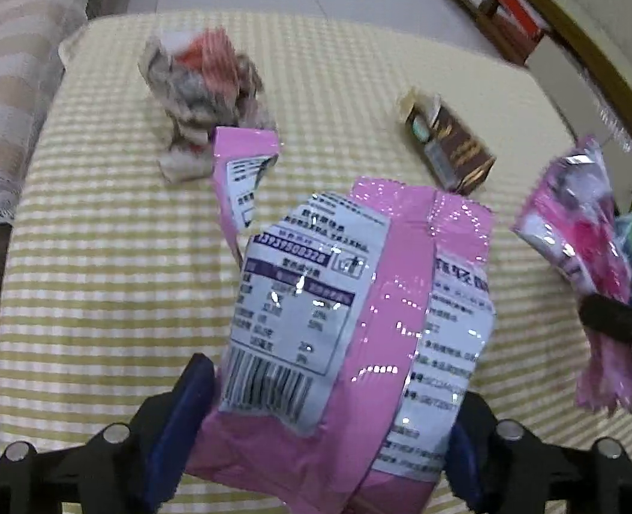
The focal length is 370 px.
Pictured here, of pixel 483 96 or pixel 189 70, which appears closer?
pixel 189 70

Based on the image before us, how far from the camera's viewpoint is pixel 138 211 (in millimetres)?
214

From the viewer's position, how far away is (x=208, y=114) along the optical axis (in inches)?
7.72

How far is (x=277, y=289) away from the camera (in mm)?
91

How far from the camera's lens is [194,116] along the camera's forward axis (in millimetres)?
192

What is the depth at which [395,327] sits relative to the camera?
8.9 centimetres

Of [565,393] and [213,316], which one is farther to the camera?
[565,393]

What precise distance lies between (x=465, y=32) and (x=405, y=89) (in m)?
1.454

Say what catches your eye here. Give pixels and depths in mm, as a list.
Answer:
- striped tablecloth (107,278): 192 mm
- small brown box (455,146): 267 mm
- pink snack bag (340,343): 87 mm

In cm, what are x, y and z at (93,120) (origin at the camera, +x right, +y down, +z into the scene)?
(-17.1, -10.6, 23.3)

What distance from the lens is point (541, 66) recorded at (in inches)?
43.73

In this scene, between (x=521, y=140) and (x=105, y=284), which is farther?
(x=521, y=140)

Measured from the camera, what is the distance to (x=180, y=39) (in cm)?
18.1

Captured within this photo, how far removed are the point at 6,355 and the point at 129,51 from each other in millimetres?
275

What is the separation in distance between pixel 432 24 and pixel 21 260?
163.2 centimetres

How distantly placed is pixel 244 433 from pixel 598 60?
1.465 meters

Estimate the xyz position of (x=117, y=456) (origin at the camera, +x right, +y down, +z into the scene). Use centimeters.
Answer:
(-4.4, 4.4, 6.4)

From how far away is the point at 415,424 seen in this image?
0.083 meters
